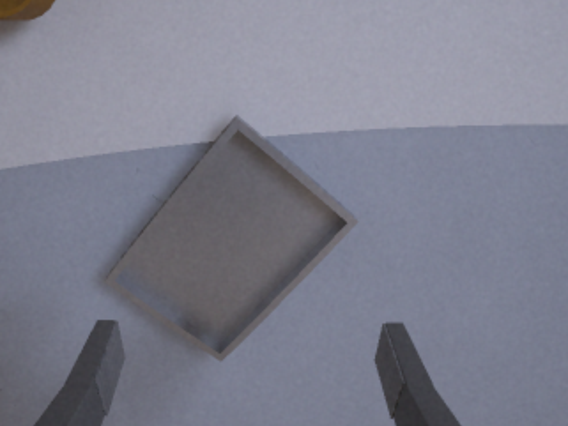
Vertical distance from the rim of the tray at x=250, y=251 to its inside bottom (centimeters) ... 1
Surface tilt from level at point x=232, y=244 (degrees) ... 0
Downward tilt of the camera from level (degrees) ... 71
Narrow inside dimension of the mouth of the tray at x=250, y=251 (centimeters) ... 7
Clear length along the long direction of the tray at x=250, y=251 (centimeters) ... 10
